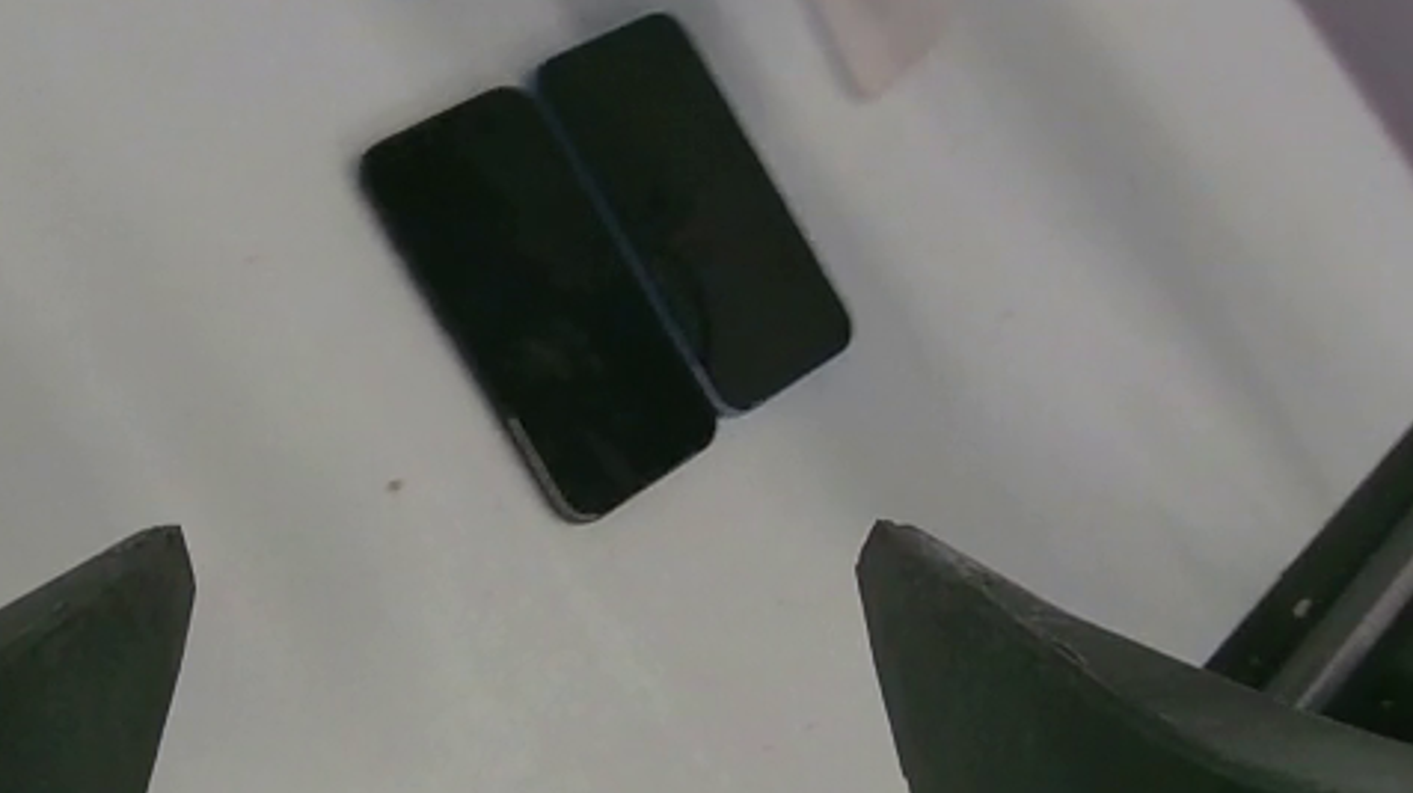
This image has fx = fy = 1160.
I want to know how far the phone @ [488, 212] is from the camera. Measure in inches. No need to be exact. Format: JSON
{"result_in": 16}
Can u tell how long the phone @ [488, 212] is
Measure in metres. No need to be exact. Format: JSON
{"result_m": 0.15}
